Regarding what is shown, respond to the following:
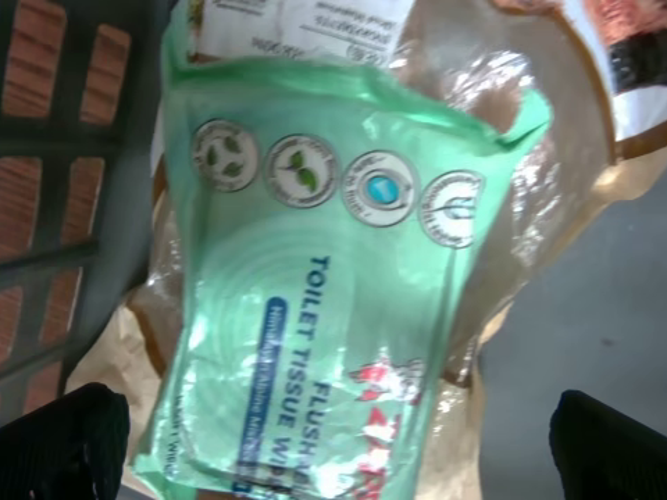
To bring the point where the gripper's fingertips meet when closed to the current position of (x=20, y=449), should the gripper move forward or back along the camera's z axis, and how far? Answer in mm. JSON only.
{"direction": "back", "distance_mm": 28}

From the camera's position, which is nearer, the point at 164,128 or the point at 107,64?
the point at 164,128

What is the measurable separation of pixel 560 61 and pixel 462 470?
114 millimetres

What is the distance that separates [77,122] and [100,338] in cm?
7.3

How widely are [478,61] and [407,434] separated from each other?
0.081 metres

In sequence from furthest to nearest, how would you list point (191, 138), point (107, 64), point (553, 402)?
point (553, 402) → point (107, 64) → point (191, 138)

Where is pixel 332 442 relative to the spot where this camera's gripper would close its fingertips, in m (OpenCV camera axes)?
(0.001, 0.008, 0.004)

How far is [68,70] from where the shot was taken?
11.0 centimetres

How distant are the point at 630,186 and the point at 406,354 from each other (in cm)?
7.3

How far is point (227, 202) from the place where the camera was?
91 millimetres

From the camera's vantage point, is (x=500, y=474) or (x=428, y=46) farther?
(x=500, y=474)

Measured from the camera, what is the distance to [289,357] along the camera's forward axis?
9.6 cm

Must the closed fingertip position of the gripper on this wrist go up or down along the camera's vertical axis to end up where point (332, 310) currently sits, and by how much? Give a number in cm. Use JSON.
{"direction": "up", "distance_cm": 2.2}

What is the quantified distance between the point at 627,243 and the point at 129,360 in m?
0.161

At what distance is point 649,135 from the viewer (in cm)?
10.9

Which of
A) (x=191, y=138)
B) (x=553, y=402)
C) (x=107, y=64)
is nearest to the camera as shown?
(x=191, y=138)

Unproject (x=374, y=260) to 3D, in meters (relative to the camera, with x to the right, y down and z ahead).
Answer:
(0.008, 0.002, 0.089)

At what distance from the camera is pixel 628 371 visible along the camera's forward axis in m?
0.150

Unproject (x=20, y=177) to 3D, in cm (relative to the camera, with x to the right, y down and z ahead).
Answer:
(-7.6, -1.8, 10.9)

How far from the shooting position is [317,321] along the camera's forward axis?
0.094 m

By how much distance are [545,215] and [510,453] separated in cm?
10.0

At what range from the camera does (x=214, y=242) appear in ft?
0.305

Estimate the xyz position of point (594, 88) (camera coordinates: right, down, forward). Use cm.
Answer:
(5.9, -3.7, 10.2)

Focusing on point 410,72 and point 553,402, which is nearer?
point 410,72

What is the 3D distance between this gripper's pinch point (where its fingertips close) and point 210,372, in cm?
2.8

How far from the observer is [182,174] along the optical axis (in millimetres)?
93

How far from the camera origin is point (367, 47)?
3.70 inches
